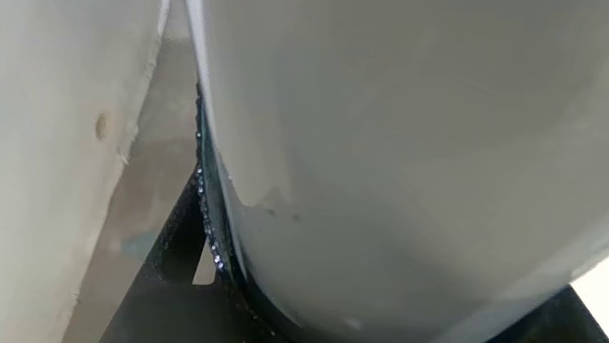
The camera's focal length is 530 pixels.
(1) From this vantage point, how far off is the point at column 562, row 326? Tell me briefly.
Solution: Maybe 82mm.
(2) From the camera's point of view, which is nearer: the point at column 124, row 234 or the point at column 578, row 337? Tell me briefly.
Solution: The point at column 578, row 337.
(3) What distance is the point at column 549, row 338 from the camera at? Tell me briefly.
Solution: Somewhere near 79mm.
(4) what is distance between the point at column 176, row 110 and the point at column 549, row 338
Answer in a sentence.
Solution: I'd say 299mm.
